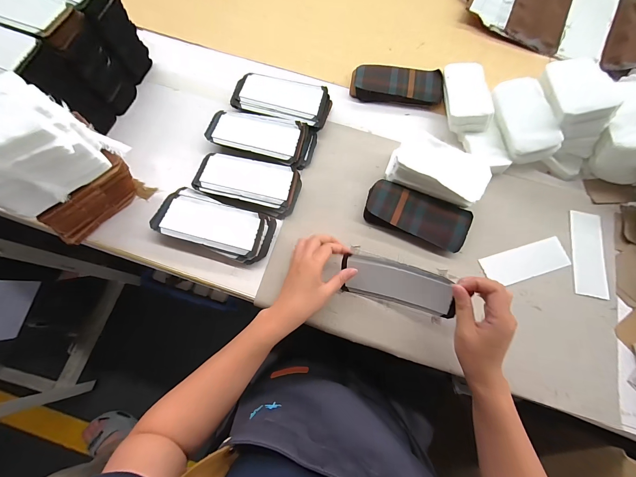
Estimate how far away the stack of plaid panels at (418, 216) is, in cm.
45.3
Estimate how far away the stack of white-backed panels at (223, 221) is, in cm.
43.7
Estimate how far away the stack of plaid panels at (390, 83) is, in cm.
53.7
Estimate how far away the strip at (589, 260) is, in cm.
45.5
